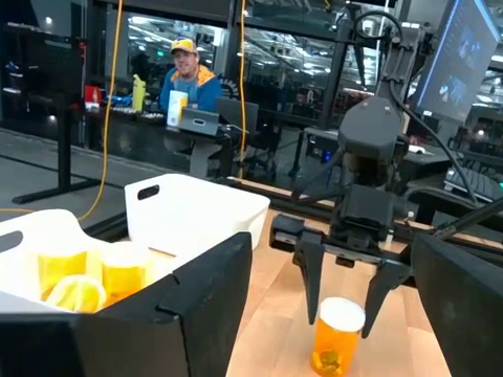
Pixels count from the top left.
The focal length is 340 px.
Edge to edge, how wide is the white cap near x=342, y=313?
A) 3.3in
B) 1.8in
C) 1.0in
B
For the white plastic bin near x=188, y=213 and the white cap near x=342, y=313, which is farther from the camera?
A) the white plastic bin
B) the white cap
A
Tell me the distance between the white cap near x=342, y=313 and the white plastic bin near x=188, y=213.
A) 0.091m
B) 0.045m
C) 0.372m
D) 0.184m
C
